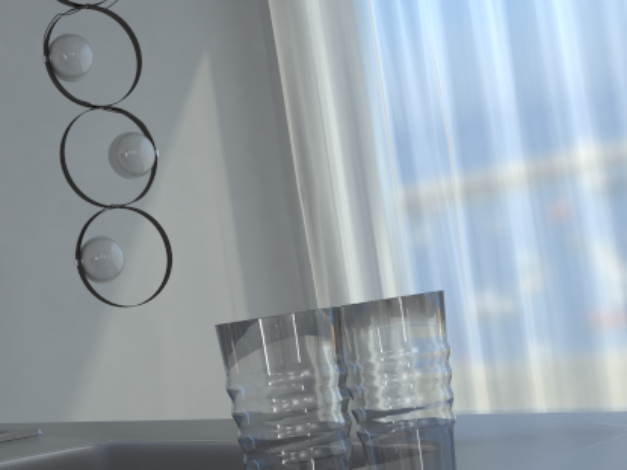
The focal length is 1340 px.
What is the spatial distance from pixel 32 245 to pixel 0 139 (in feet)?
1.35

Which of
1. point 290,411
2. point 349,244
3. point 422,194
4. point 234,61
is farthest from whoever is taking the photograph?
point 234,61

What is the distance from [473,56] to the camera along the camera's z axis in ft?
14.8

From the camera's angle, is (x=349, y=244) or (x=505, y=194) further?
(x=349, y=244)

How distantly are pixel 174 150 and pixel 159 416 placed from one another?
42.1 inches

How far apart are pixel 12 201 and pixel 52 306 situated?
0.42 metres

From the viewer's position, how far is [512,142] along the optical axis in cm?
435

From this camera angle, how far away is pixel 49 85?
5.17m

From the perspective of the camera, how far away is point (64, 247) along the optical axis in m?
5.12

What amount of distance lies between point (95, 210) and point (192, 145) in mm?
515

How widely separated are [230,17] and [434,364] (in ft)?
16.2

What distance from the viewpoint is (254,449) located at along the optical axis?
28.8 inches

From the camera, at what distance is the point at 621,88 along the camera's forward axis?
397 centimetres

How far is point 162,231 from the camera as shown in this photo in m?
4.61

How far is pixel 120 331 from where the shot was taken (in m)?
5.19

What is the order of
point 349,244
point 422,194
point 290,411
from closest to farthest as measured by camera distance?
point 290,411
point 422,194
point 349,244

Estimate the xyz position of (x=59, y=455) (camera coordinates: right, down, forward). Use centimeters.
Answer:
(-31, 27, 161)

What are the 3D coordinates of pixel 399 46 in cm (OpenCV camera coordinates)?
(30, -66, 481)

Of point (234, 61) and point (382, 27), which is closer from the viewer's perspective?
point (382, 27)

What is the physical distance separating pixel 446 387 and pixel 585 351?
11.4 ft

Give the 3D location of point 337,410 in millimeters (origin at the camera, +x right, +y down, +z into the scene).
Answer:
(13, 97, 736)

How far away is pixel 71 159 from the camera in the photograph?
17.0 feet
